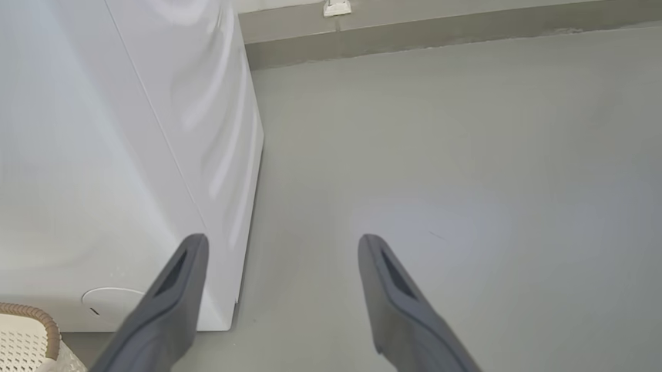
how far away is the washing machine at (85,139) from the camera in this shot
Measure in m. 0.228
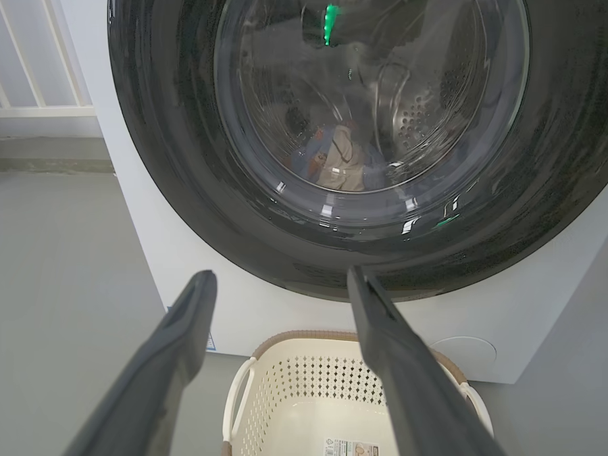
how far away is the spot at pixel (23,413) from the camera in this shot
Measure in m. 0.522
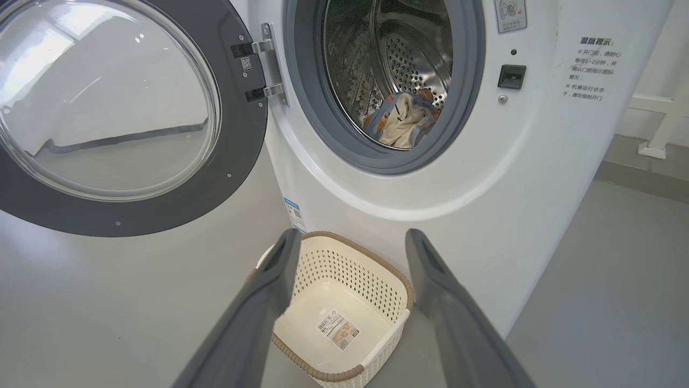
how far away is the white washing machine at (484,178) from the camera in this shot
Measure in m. 0.311
